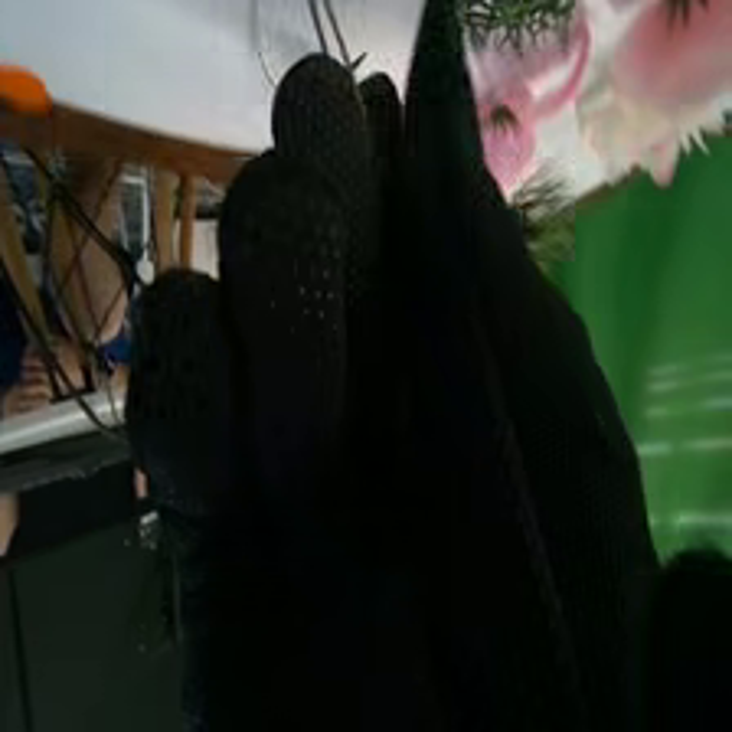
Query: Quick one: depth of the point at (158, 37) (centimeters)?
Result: 11.5 cm
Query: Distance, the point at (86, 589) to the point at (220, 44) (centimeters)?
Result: 65.0 cm
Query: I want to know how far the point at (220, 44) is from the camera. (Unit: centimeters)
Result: 12.2 cm
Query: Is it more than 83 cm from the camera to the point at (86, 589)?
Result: nope
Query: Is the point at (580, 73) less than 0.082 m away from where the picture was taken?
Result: nope
